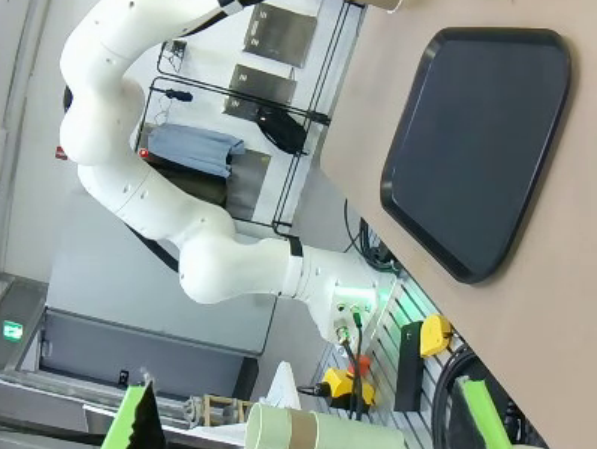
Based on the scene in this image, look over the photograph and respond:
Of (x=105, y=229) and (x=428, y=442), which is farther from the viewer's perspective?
(x=105, y=229)

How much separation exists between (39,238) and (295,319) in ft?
7.817

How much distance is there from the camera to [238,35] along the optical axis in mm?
4021

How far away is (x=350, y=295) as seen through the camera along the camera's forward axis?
1.014 metres

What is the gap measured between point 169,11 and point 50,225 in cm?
418.1

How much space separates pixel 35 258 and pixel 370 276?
14.066 ft

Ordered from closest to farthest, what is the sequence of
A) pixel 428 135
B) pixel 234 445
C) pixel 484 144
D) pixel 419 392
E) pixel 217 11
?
pixel 484 144 < pixel 428 135 < pixel 217 11 < pixel 419 392 < pixel 234 445

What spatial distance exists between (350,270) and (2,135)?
150.61 inches

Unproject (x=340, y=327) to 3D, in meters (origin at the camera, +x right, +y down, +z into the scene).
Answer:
(0.081, 0.198, 1.032)

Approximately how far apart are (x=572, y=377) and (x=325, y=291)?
0.688 meters

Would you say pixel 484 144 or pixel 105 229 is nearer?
pixel 484 144

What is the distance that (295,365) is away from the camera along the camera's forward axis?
3.805 metres

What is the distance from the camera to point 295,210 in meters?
4.641

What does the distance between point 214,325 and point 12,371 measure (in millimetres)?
1813

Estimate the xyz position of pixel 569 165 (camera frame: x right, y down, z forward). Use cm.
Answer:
(23.0, -5.2, 42.1)

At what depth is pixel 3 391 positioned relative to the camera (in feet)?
11.157

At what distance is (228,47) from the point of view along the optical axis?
159.03 inches

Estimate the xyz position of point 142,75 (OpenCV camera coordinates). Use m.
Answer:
(-1.218, -1.175, 4.039)

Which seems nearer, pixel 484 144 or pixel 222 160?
pixel 484 144

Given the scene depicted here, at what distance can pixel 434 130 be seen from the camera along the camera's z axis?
2.230ft

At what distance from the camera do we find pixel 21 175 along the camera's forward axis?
4.244 m

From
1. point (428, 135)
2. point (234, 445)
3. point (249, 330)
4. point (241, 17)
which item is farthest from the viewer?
point (249, 330)

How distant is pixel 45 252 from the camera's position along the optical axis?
4491 mm
